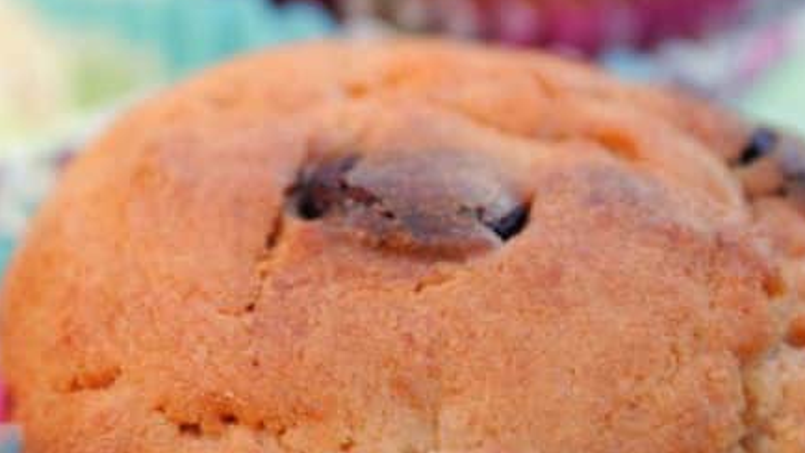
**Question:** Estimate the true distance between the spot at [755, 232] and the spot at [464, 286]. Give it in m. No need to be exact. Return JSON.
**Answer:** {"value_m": 0.02}

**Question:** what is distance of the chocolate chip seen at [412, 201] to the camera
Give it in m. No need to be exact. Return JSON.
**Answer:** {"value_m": 0.20}

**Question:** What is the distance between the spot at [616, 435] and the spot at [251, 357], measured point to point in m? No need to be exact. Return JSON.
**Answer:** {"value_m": 0.02}

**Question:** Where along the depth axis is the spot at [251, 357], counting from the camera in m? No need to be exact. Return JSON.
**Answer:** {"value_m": 0.20}

